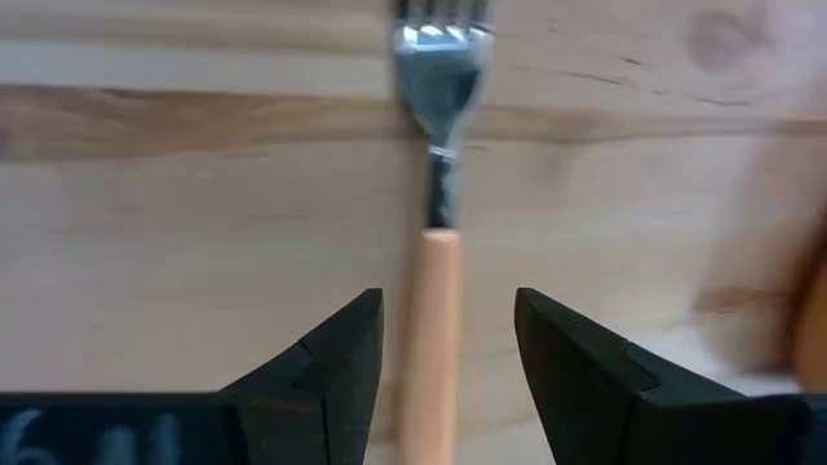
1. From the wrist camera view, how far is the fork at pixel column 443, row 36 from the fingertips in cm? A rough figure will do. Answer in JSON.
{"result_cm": 7}
